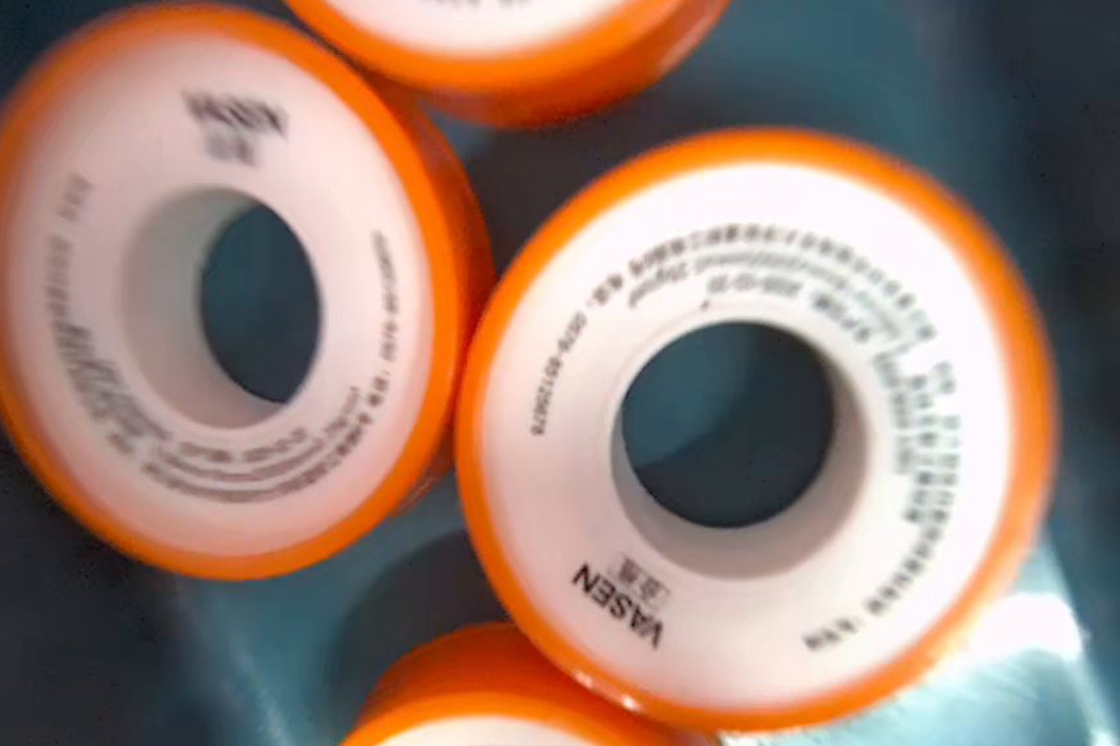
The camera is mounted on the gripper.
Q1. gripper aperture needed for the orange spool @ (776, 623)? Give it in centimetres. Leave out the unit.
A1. 7

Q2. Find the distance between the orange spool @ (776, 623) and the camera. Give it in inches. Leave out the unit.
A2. 5

